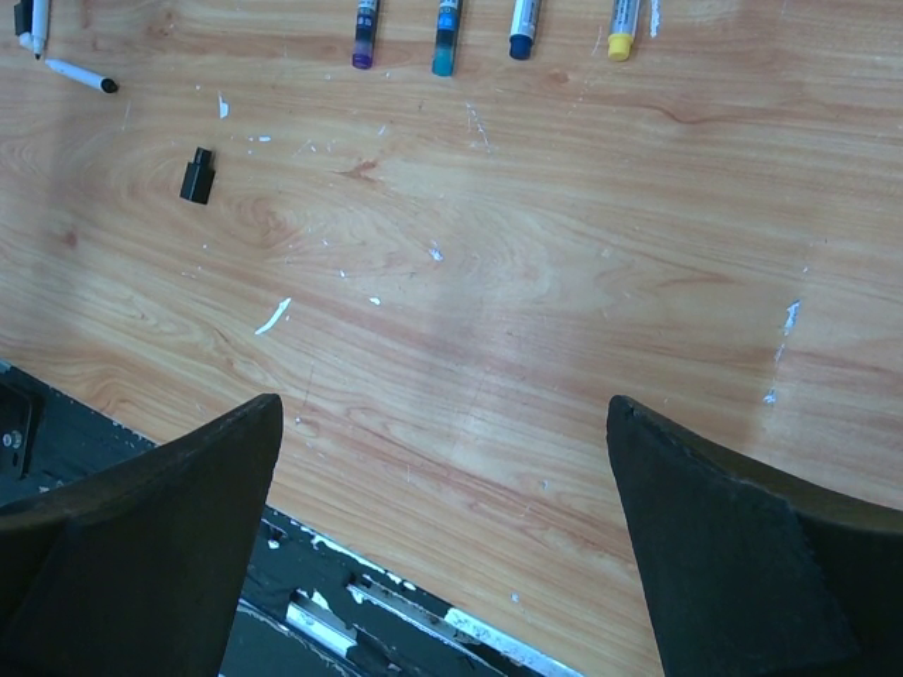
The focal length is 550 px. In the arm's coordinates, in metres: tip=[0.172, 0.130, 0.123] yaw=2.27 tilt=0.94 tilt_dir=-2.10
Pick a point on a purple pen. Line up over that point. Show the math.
Purple pen: pixel (361, 50)
Going straight down, the gripper lands at: (538, 376)
Gap right in the image ≈ -0.093 m
Gap up in the image ≈ 0.169 m
Image right, in the arm's axes = (cos(yaw), sin(yaw)) = (cos(2.27), sin(2.27)) = (-0.644, 0.765)
Image up, in the arm's axes = (-sin(yaw), cos(yaw)) = (-0.765, -0.644)
Move = gap right × image right + gap up × image up = -0.093 × (-0.644, 0.765) + 0.169 × (-0.765, -0.644) = (-0.069, -0.180) m
New position = tip + move = (0.172, 0.130) + (-0.069, -0.180) = (0.103, -0.050) m
Length of the move = √((-0.069)² + (-0.180)²) = 0.193 m
Lined up before moving (within 0.02 m)? 0.193 ≥ 0.02, so no
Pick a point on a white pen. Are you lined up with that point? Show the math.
White pen: pixel (95, 81)
Going straight down, the gripper lands at: (538, 376)
Gap right in the image ≈ -0.316 m
Gap up in the image ≈ 0.195 m
Image right, in the arm's axes = (cos(yaw), sin(yaw)) = (cos(2.27), sin(2.27)) = (-0.644, 0.765)
Image up, in the arm's axes = (-sin(yaw), cos(yaw)) = (-0.765, -0.644)
Move = gap right × image right + gap up × image up = -0.316 × (-0.644, 0.765) + 0.195 × (-0.765, -0.644) = (0.054, -0.367) m
New position = tip + move = (0.172, 0.130) + (0.054, -0.367) = (0.226, -0.237) m
Length of the move = √(0.054² + (-0.367)²) = 0.371 m
Lined up (within 0.02 m)? 0.371 ≥ 0.02, so no
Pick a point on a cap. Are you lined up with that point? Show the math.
Cap: pixel (618, 41)
Going straight down, the gripper lands at: (538, 376)
Gap right in the image ≈ 0.037 m
Gap up in the image ≈ 0.144 m
Image right, in the arm's axes = (cos(yaw), sin(yaw)) = (cos(2.27), sin(2.27)) = (-0.644, 0.765)
Image up, in the arm's axes = (-sin(yaw), cos(yaw)) = (-0.765, -0.644)
Move = gap right × image right + gap up × image up = 0.037 × (-0.644, 0.765) + 0.144 × (-0.765, -0.644) = (-0.134, -0.064) m
New position = tip + move = (0.172, 0.130) + (-0.134, -0.064) = (0.038, 0.066) m
Length of the move = √((-0.134)² + (-0.064)²) = 0.148 m
Lined up (within 0.02 m)? 0.148 ≥ 0.02, so no
